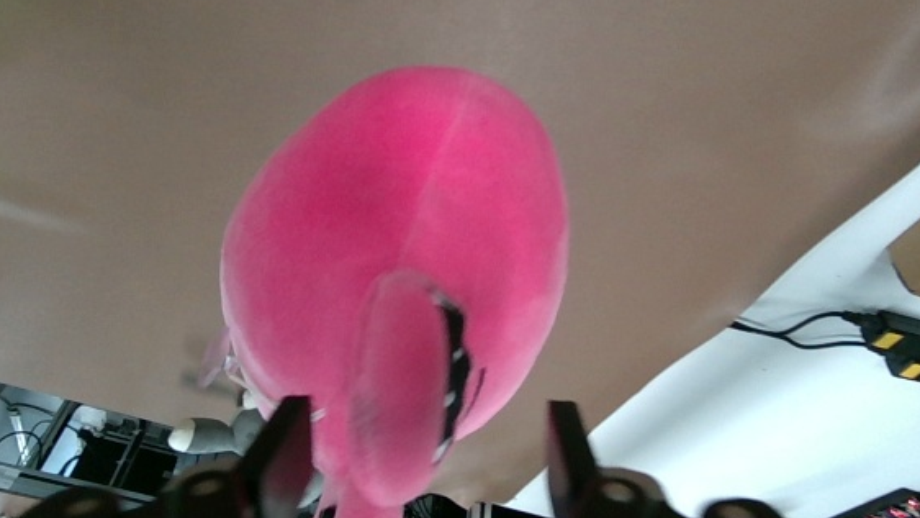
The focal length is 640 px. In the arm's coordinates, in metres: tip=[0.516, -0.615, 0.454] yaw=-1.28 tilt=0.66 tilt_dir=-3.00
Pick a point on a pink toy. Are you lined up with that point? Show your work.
Pink toy: pixel (395, 243)
Where the gripper would land if lowered straight down: (433, 421)
Offset right in the picture ≈ -0.016 m
Offset up in the picture ≈ 0.022 m
Picture right, in the arm's axes = (cos(yaw), sin(yaw)) = (cos(-1.28), sin(-1.28)) = (0.287, -0.958)
Picture up, in the arm's axes = (-sin(yaw), cos(yaw)) = (0.958, 0.287)
Move = offset right × picture right + offset up × picture up = -0.016 × (0.287, -0.958) + 0.022 × (0.958, 0.287) = (0.016, 0.022) m
New position = tip + move = (0.516, -0.615) + (0.016, 0.022) = (0.532, -0.593) m
Distance to move = √(0.016² + 0.022²) = 0.027 m
Lined up (within 0.02 m)? 0.027 ≥ 0.02, so no
